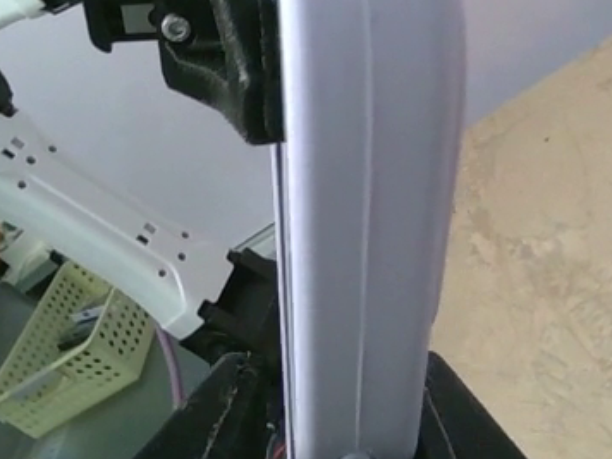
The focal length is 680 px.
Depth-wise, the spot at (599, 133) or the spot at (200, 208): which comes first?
the spot at (599, 133)
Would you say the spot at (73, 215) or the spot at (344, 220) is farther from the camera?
the spot at (73, 215)
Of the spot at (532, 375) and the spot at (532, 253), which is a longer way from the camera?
the spot at (532, 253)
